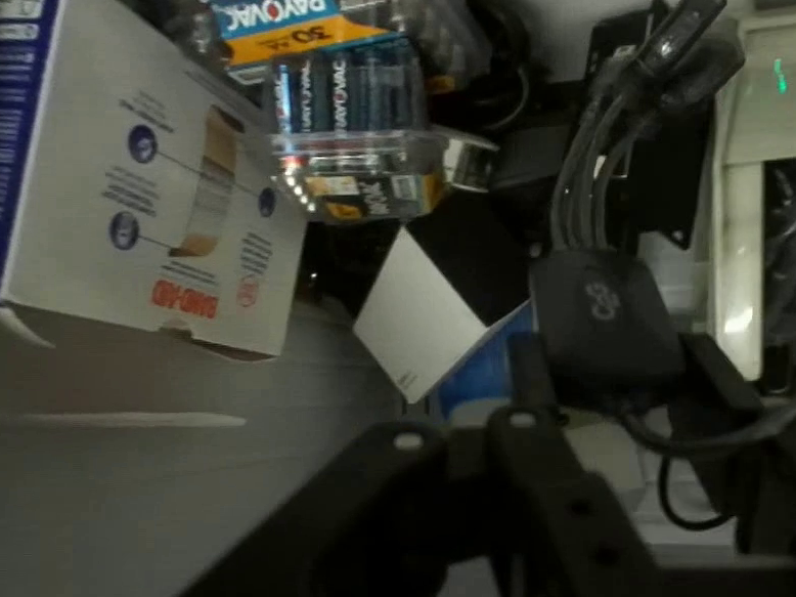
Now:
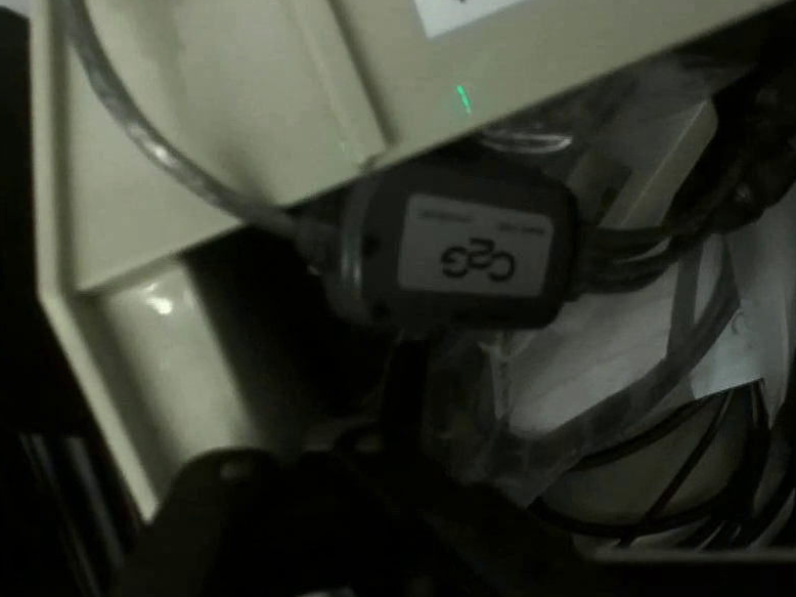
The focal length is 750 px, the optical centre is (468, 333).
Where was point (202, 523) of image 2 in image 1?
on the gripper
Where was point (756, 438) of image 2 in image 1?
out of view
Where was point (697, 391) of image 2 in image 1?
out of view
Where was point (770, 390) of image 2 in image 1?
out of view
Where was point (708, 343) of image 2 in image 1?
out of view
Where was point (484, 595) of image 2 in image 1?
on the gripper
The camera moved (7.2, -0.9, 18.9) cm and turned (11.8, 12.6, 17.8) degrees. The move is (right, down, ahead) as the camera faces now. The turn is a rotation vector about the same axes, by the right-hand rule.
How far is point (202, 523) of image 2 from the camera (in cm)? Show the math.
Match in image 1: it moves with the camera, so can't triangulate
Estimated depth ≈ 9.6 cm
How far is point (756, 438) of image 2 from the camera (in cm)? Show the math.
Match in image 1: out of view, so can't triangulate
Estimated depth ≈ 32.9 cm
